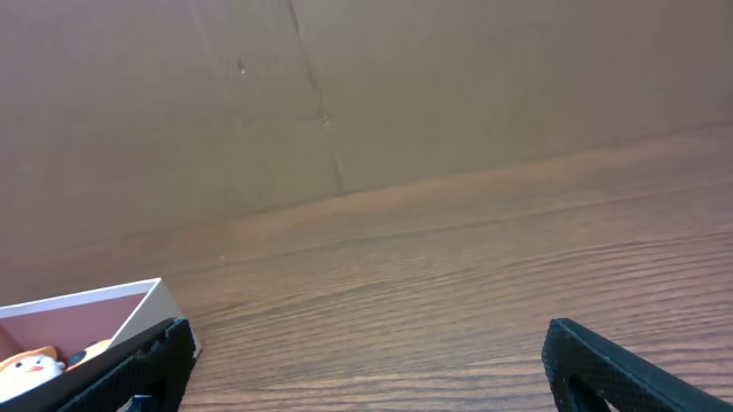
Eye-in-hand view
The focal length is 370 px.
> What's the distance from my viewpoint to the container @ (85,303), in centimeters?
~36.2 centimeters.
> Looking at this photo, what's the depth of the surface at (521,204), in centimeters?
~48.4 centimeters.
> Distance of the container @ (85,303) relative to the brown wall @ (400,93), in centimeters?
~46.8 centimeters.
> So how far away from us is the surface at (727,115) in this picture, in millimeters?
~548 millimeters.
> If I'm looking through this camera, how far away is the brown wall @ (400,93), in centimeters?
~56.1 centimeters.
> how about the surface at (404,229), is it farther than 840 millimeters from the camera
No.
